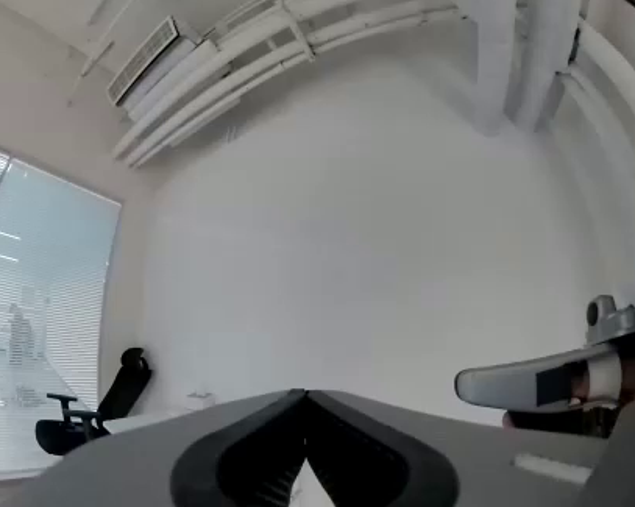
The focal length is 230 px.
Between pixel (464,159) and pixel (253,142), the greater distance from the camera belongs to pixel (253,142).
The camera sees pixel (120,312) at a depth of 5.0 ft.
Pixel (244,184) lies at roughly 4.7 ft from the camera.
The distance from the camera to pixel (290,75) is 5.3 ft.
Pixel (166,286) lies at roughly 4.9 ft from the camera.
